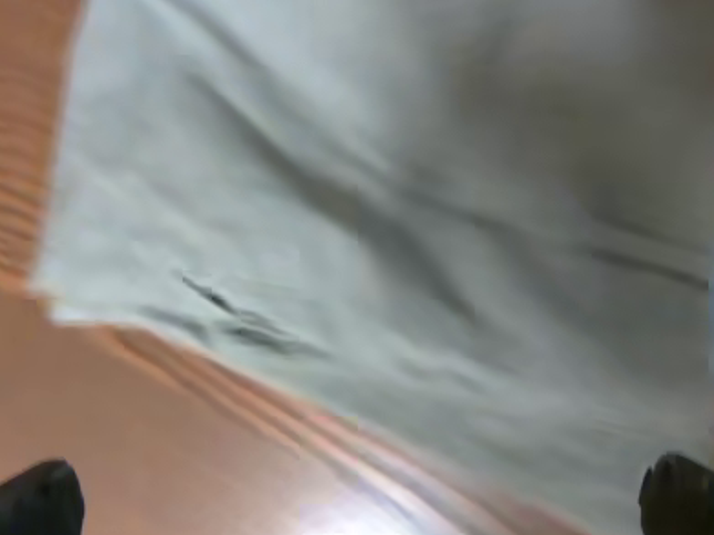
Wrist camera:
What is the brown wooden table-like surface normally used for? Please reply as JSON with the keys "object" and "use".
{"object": "wooden table-like surface", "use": "putting things on"}
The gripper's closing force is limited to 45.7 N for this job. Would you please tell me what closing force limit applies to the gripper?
45.7 N
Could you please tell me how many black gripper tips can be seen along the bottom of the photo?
Two
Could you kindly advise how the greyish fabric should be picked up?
Pinch a fold gently and lift slowly
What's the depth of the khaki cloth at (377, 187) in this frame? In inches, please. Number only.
9.6
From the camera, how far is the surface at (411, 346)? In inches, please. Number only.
9.7
